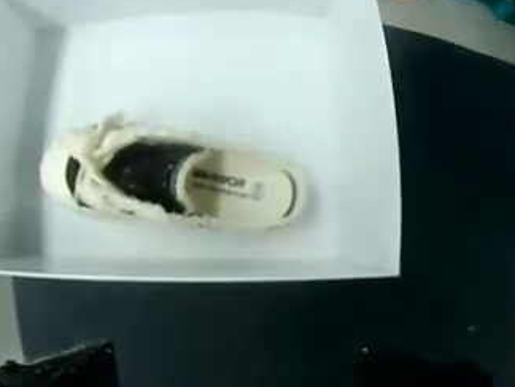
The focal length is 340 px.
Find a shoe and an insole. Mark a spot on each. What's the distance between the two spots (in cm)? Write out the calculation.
Shoe: at (107, 168), depth ≈ 27.7 cm
Insole: at (242, 190), depth ≈ 31.2 cm
Difference across the image ≈ 12.1 cm
Depth difference = 31.2 - 27.7 = 3.5 cm
Straight-line distance = sqrt(difference across the image^2 + depth difference^2) = sqrt(12.1^2 + 3.5^2) = 12.6 cm
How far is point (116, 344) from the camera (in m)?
0.343
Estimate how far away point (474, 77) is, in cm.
35.0
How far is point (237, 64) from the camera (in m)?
0.338
